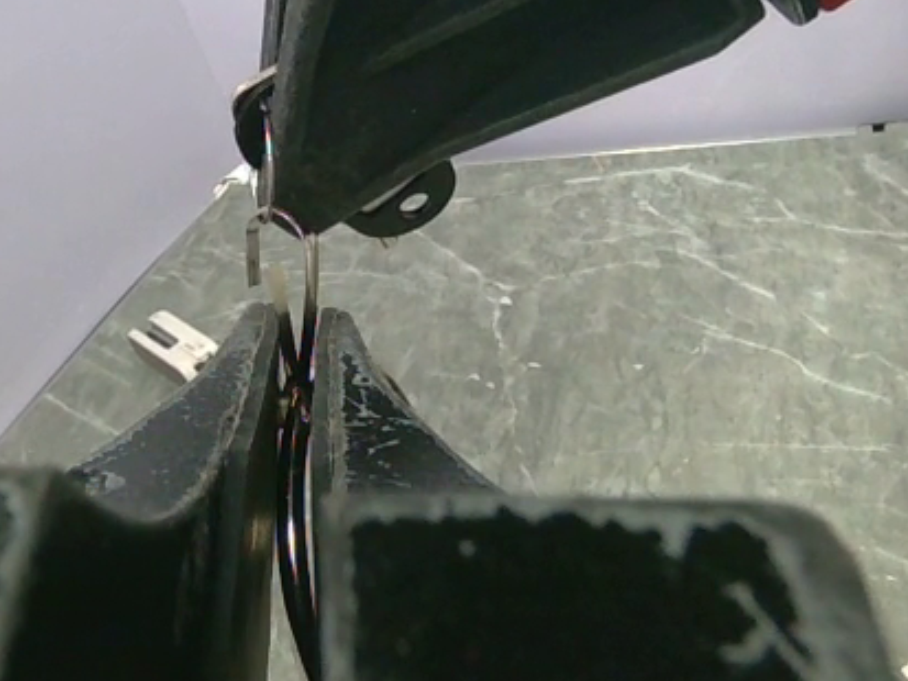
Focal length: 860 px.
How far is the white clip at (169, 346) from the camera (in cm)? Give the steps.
Actual size ≈ 4.2 cm
Edge pixels: (155, 368), (184, 324)
Size in the image = √((184 − 155)² + (368 − 324)²) = 53 px
Distance from the camera = focal length × actual size / size in the image = 860 × 4.2 / 53 = 68.2 cm
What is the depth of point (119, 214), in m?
0.86
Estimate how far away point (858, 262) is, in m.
0.54
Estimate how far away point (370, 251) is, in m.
0.75
